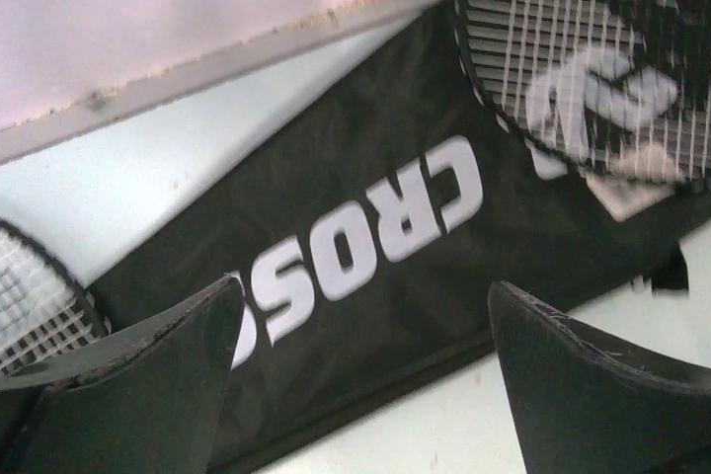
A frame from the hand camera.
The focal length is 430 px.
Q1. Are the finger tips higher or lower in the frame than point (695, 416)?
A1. The finger tips are higher in the frame.

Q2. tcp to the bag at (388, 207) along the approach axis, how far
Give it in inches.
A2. About 4.4 in along the axis.

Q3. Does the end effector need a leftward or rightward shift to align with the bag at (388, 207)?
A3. Hmm, right.

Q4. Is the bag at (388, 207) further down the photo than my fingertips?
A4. No.

